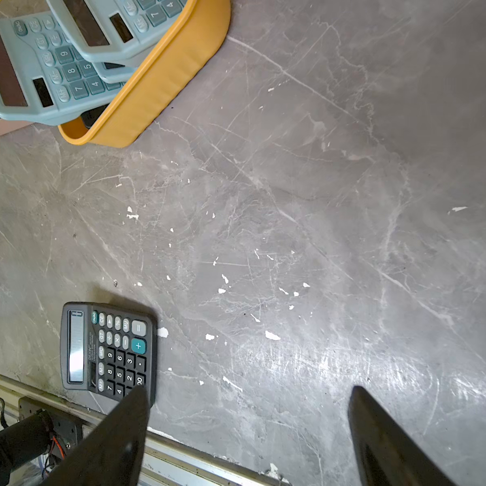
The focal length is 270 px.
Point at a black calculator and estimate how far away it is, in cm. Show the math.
Location: (107, 335)
Opposite edges: (105, 396), (112, 305)
Span in the image = sqrt((112 - 105)^2 + (396 - 305)^2) = 91 px
Real span ≈ 12.1 cm
Depth = focal length * real span / span in the image = 270 * 12.1 / 91 = 35.9 cm
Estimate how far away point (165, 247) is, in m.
0.349
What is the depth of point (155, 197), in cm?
35.6
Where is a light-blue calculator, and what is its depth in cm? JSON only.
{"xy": [47, 85], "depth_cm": 29.1}
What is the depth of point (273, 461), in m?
0.284
